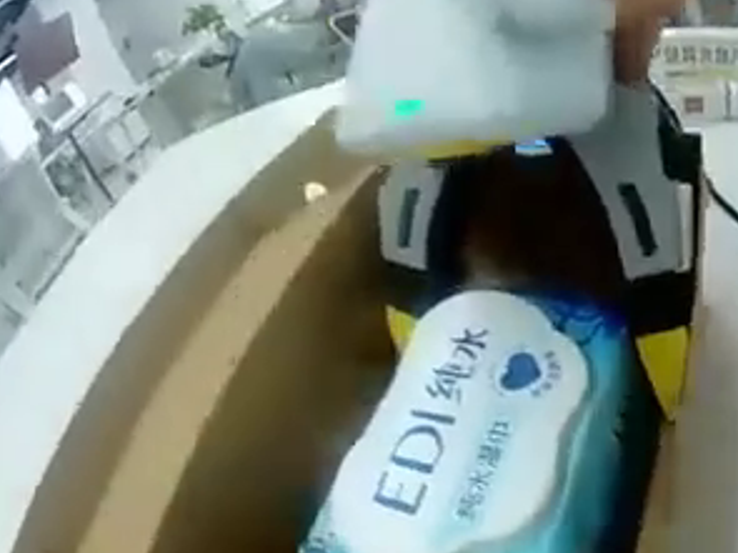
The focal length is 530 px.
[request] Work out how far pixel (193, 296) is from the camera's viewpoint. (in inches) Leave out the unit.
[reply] 13.6
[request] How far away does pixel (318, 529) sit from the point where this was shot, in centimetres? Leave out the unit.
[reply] 17.0
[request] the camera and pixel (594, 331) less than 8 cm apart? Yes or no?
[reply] no
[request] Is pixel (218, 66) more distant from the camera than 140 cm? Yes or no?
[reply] yes
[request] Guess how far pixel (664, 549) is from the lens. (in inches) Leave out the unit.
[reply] 6.0
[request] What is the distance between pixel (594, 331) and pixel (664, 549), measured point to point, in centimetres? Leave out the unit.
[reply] 8.8
